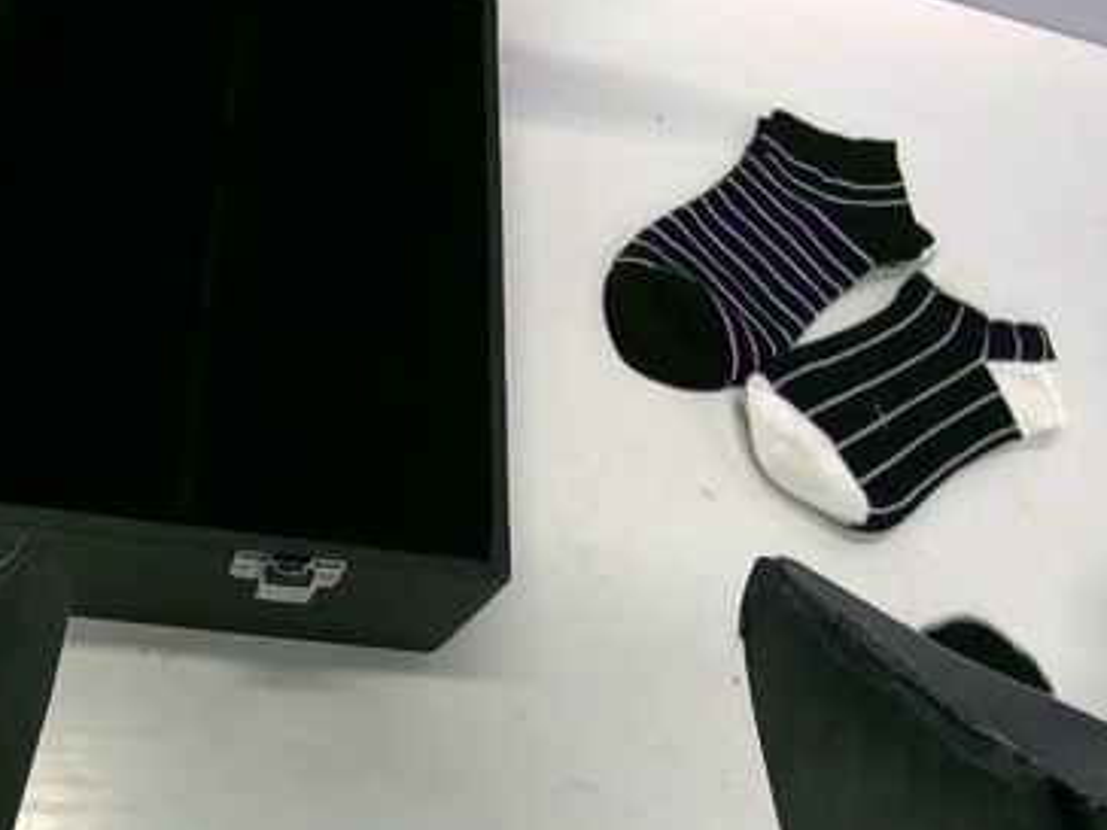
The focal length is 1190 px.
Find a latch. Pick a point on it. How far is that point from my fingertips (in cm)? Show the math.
Where the fingertips would meet: at (401, 578), depth ≈ 14.9 cm
Latch: at (287, 579), depth ≈ 34.0 cm
Forward = object depth − fingertip depth = 34.0 − 14.9 = 19.1 cm
Right of the fingertips ≈ -4.0 cm
Down from the fingertips ≈ 2.3 cm
Distance = √(forward² + right² + down²) = √(19.1² + (-4.0)² + 2.3²) = 19.6 cm
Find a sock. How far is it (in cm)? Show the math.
Location: (719, 284)
Edges: (711, 189), (810, 320)
Apparent size = √((810 − 711)² + (320 − 189)²) = 164 px
Actual size ≈ 7.5 cm
Distance from the camera = focal length × actual size ÷ apparent size = 1190 × 7.5 ÷ 164 = 54.4 cm
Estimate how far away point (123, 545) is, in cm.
32.0
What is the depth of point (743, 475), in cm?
48.4
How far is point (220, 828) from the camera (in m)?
0.36
